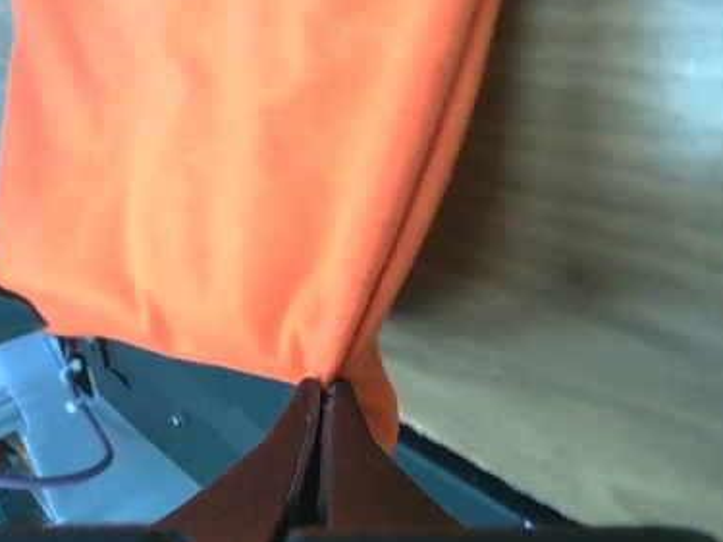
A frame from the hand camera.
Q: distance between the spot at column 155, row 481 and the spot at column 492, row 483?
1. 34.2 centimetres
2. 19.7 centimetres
1
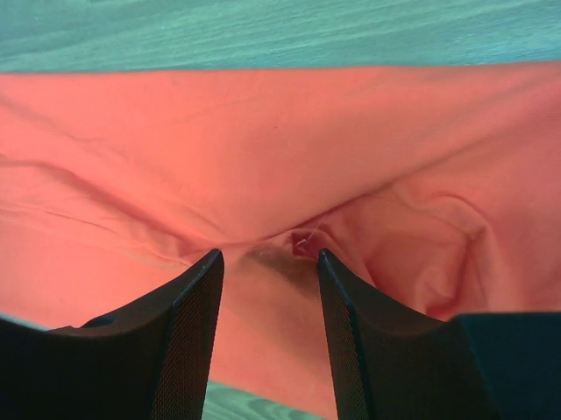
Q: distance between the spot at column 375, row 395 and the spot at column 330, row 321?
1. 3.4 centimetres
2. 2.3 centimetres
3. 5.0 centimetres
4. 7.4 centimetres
3
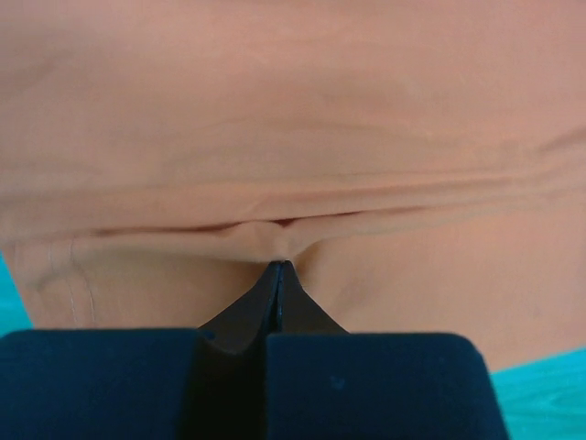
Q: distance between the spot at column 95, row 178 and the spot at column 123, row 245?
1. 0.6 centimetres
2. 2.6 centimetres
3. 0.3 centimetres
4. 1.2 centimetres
2
